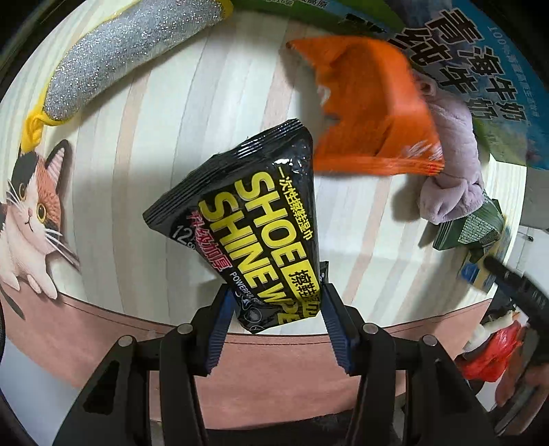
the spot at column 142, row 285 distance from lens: 0.115 m
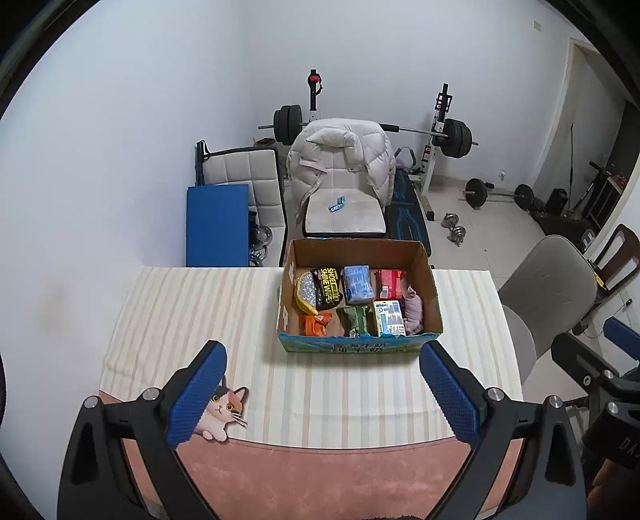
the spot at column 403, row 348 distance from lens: 0.491 m
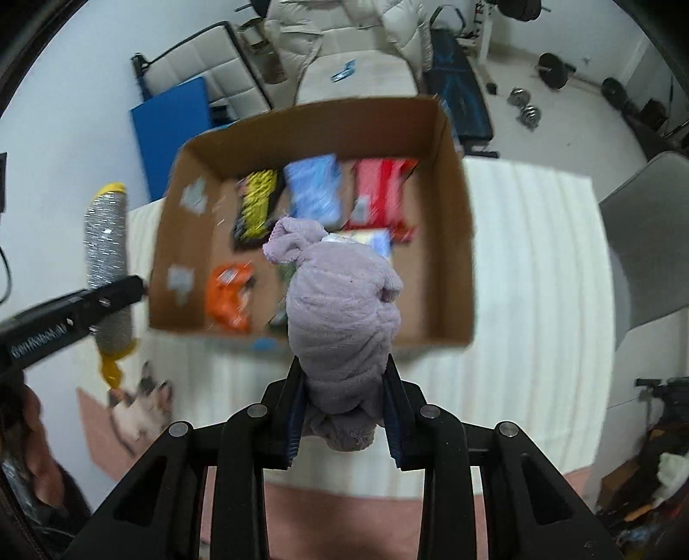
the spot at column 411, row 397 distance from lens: 0.085 m
